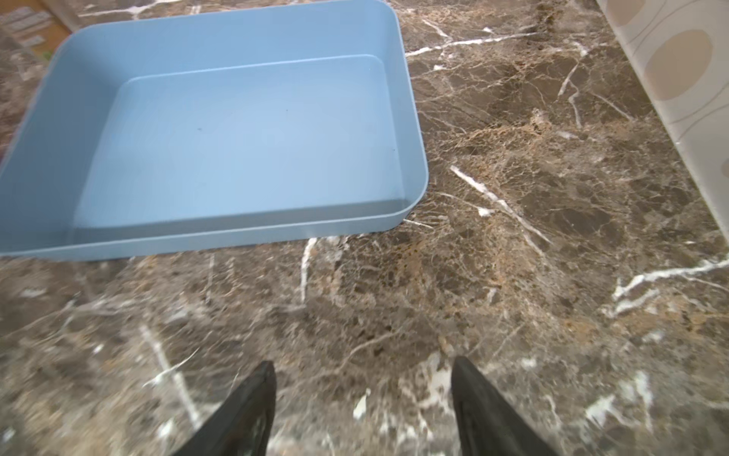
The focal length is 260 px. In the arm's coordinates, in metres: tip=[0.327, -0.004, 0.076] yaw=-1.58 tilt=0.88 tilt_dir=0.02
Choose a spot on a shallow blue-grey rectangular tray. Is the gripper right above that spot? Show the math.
Shallow blue-grey rectangular tray: pixel (211, 130)
Where the gripper would land: (367, 362)
Offset right in the picture ≈ -0.133 m
Offset up in the picture ≈ 0.163 m
Picture right, in the arm's axes = (cos(yaw), sin(yaw)) = (cos(-1.58), sin(-1.58)) = (-0.009, -1.000)
Picture up, in the arm's axes = (-sin(yaw), cos(yaw)) = (1.000, -0.009)
Move = offset right · picture right + offset up · picture up = -0.133 · (-0.009, -1.000) + 0.163 · (1.000, -0.009) = (0.164, 0.132) m
Target = tip + move = (0.327, -0.004) + (0.164, 0.132) = (0.491, 0.128) m
Distance to move = √(0.164² + 0.132²) = 0.211 m
Lined up (within 0.02 m)? 0.211 ≥ 0.02, so no
